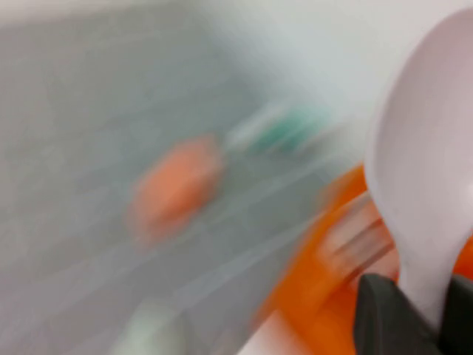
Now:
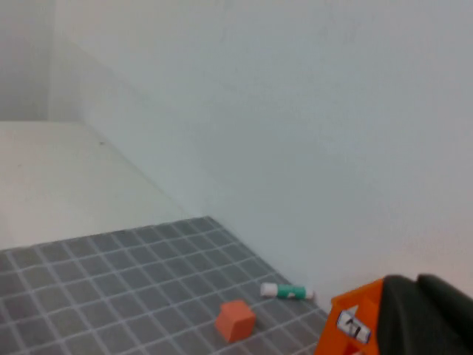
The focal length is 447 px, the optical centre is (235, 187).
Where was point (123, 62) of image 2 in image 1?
out of view
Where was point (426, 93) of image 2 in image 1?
out of view
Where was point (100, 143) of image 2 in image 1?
out of view
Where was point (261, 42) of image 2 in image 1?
out of view
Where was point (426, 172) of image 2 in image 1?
out of view
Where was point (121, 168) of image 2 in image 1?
out of view
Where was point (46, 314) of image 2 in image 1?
out of view
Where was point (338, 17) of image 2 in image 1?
out of view
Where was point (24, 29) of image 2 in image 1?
out of view
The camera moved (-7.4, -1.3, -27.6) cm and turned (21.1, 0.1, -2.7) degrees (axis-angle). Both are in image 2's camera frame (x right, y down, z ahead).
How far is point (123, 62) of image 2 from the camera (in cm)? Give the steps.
In image 1: out of view, so can't triangulate
Estimated depth ≈ 100.6 cm
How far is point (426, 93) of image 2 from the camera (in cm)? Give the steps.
In image 1: out of view, so can't triangulate
Estimated depth ≈ 54.7 cm
